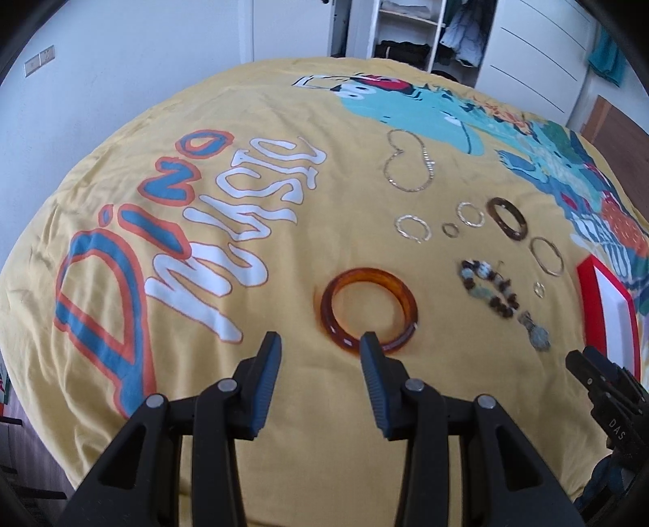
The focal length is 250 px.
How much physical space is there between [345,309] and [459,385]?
108mm

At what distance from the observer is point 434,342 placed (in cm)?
17.3

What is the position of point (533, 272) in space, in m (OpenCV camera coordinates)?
(0.262, -0.001, 0.225)

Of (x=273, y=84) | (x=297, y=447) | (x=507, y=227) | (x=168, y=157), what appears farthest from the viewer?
(x=273, y=84)

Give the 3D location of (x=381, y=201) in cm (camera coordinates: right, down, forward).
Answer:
(6.6, -7.9, 26.1)

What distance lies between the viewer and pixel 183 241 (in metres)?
0.201

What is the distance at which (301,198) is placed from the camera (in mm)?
247

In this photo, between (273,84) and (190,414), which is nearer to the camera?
(190,414)

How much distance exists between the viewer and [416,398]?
68 millimetres

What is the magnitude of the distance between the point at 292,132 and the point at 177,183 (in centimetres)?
18.0

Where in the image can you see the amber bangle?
[368, 312]

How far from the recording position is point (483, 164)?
1.116 ft

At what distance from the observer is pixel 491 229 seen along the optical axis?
256mm

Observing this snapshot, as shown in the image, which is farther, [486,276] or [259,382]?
[486,276]

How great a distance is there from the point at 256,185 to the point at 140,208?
0.141 m

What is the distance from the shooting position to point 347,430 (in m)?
0.135

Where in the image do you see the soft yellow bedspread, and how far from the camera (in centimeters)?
(284,405), 14.1 centimeters

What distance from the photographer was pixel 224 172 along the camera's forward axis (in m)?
0.263

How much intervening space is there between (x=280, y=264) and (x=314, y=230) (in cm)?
4.8
